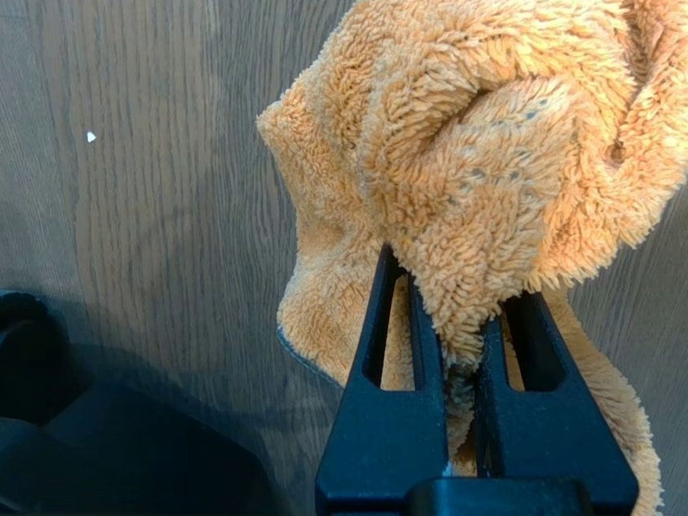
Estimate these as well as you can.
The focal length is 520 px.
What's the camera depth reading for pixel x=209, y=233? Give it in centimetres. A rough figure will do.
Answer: 45
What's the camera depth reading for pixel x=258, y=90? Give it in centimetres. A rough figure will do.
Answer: 39
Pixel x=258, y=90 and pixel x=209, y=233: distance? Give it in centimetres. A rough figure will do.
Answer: 13
